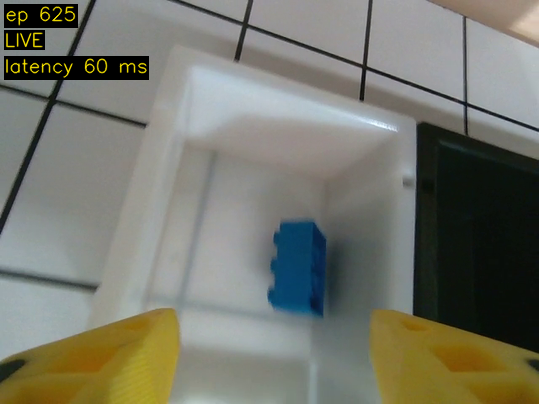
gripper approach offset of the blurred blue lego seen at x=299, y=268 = 7.1 cm
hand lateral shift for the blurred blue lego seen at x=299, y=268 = 1.4 cm right
